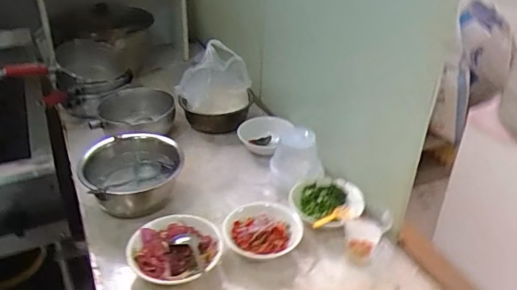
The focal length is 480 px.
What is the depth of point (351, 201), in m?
0.920
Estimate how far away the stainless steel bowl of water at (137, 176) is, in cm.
104.7
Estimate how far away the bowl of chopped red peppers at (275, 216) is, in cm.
90.4
